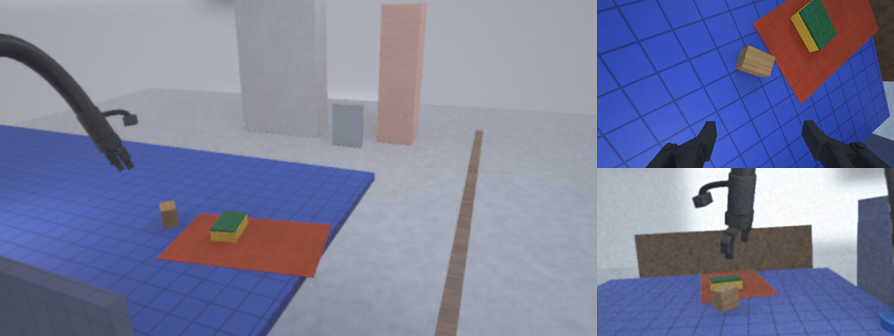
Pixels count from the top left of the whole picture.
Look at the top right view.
nearer to lens (the sponge at (814,25) / the block at (755,62)): the block
the block at (755,62)–point (644,124) distance: 21.1 cm
point (627,70) depth estimate: 19.7 cm
distance from camera to point (829,2): 31.2 cm
point (644,124) range from camera: 20.8 cm
lens-to-point (668,106) distance: 21.7 cm
z offset point (847,102) from point (605,20): 17.3 cm
